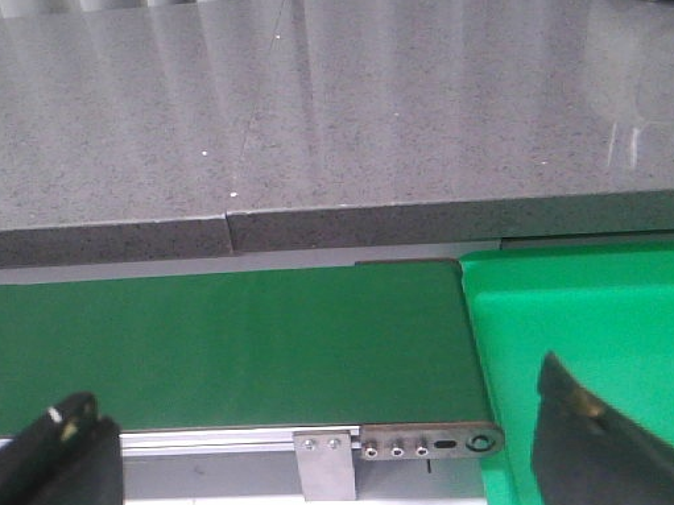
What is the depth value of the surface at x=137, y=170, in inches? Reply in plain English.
The z-distance from the camera to the surface at x=137, y=170 is 23.5in.
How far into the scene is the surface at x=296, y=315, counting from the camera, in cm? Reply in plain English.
From the lens, the surface at x=296, y=315 is about 45.7cm away.
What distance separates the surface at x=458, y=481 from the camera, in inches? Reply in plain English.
In camera coordinates, the surface at x=458, y=481 has a depth of 16.7in.
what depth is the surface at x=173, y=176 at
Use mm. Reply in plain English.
The camera sees the surface at x=173, y=176 at a depth of 584mm.
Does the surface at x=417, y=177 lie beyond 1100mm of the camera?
no
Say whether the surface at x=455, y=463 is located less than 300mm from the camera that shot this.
no
